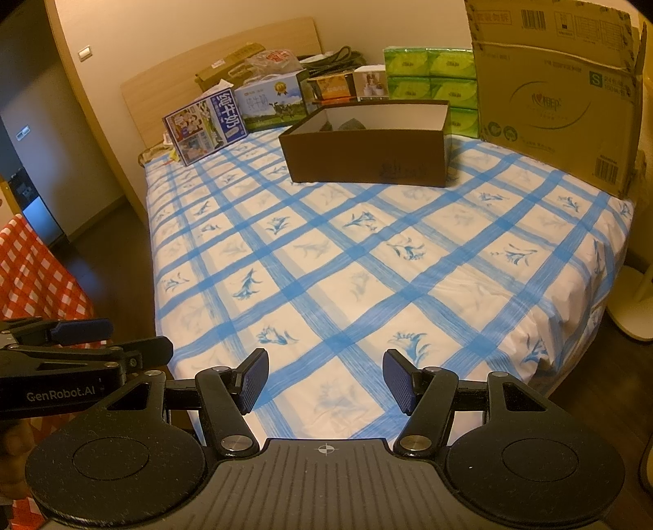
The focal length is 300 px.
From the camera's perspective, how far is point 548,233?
1.270ft

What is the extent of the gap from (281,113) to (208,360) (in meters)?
0.993

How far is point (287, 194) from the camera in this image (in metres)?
0.638

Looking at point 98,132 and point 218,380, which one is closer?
point 218,380

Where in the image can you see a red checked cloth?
(37, 268)

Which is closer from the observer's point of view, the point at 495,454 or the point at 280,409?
the point at 495,454

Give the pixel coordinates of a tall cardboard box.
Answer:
(559,97)

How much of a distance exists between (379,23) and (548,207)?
4.774 ft

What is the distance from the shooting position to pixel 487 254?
39.2 cm

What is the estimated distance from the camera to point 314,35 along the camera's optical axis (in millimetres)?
1605

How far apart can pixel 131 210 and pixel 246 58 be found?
5.717 feet

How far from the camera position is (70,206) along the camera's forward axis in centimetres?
214.9

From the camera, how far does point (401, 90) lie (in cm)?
72.1

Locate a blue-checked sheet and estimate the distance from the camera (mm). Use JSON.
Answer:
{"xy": [367, 268], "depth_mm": 428}

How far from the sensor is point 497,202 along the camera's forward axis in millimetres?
471

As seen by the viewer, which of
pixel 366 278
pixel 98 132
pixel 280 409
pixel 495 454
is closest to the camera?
pixel 495 454

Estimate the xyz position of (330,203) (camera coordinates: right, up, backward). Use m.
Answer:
(0.009, 0.148, -0.572)

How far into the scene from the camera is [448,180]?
549 millimetres

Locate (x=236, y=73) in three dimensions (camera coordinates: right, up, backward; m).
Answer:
(-0.475, 1.110, -1.309)

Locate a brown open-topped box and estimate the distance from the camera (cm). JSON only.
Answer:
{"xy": [367, 156], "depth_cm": 55.2}

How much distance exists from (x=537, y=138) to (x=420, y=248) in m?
0.445
